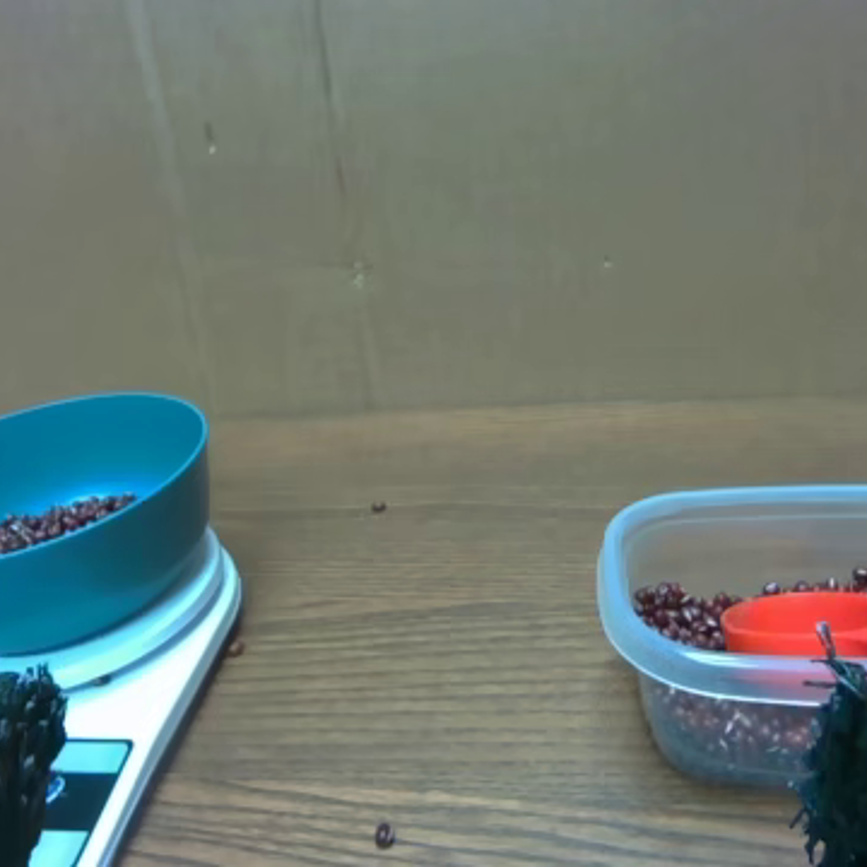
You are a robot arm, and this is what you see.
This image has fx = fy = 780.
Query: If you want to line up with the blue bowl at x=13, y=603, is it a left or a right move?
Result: left
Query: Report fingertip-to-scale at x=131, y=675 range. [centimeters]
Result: 30.0
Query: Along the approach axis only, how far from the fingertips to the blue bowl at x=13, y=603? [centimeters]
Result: 18.4
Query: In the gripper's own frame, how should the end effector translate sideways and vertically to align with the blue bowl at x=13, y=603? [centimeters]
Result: 17.5 to the left and 12.3 down
